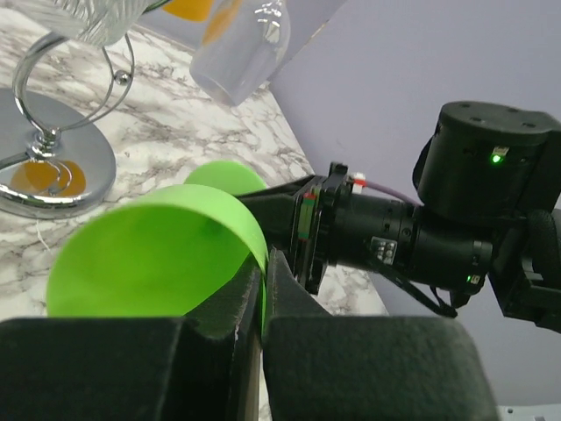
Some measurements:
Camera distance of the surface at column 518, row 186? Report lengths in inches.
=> I'd estimate 7.7 inches.
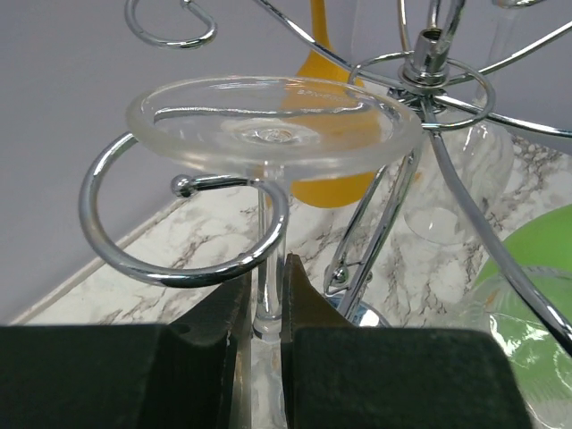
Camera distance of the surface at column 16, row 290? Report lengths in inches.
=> I'd estimate 15.6 inches.
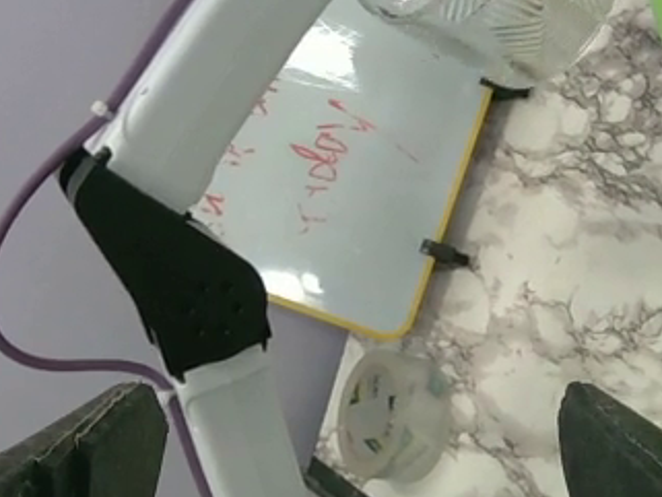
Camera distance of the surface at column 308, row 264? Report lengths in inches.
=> I'd estimate 28.2 inches.
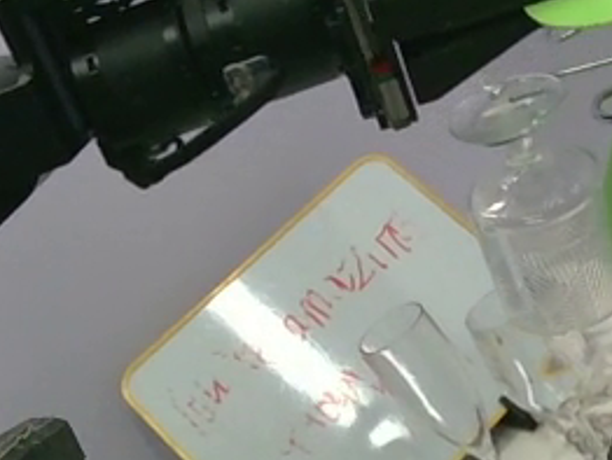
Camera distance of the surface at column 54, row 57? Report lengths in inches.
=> I'd estimate 14.8 inches.
